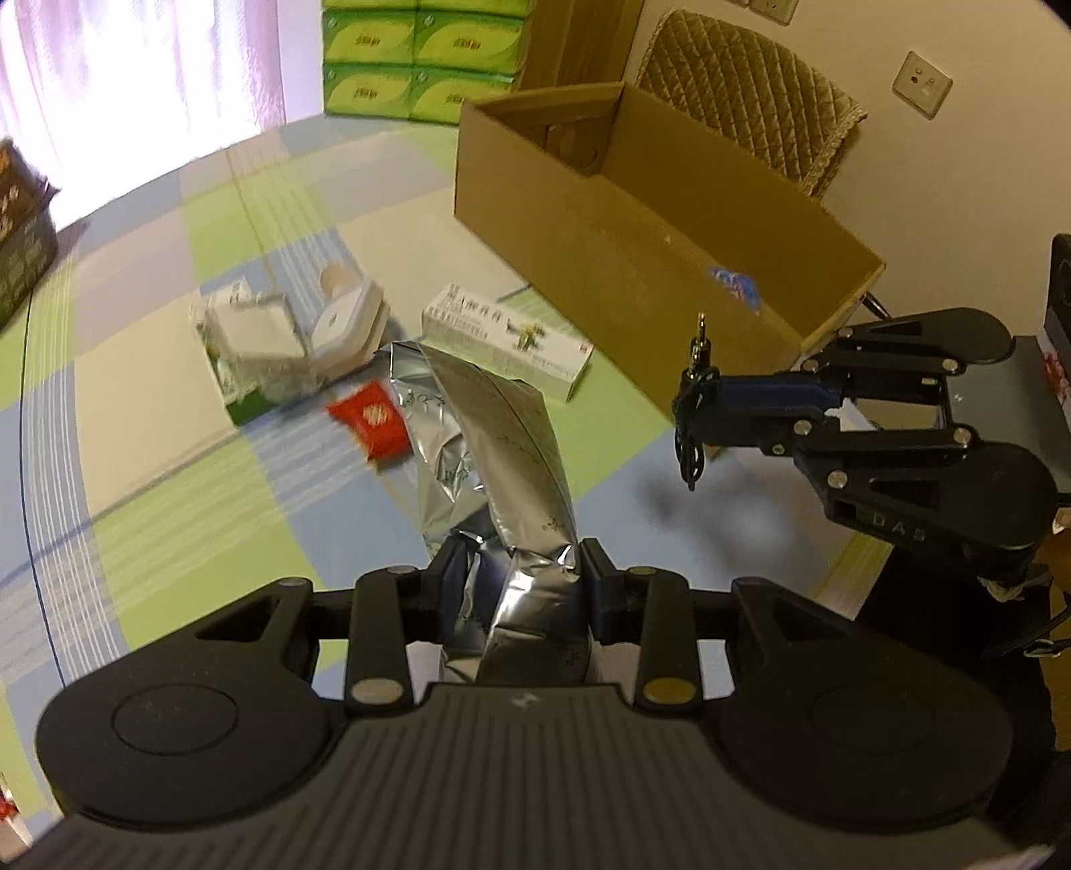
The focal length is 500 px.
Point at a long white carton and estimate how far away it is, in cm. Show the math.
Pixel: (509, 342)
Edges: (426, 307), (583, 375)
Size in the image = sqrt((583 - 426)^2 + (375 - 307)^2) = 171 px
True size: about 12.9 cm
Distance = focal length * true size / size in the image = 500 * 12.9 / 171 = 37.7 cm
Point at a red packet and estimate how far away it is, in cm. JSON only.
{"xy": [372, 422], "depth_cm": 31.1}
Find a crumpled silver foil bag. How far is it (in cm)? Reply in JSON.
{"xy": [499, 456], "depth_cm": 13.5}
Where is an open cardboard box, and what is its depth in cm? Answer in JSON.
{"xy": [643, 228], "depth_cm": 29.0}
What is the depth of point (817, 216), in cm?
37.0
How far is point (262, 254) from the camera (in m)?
0.41
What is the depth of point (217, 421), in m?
0.32
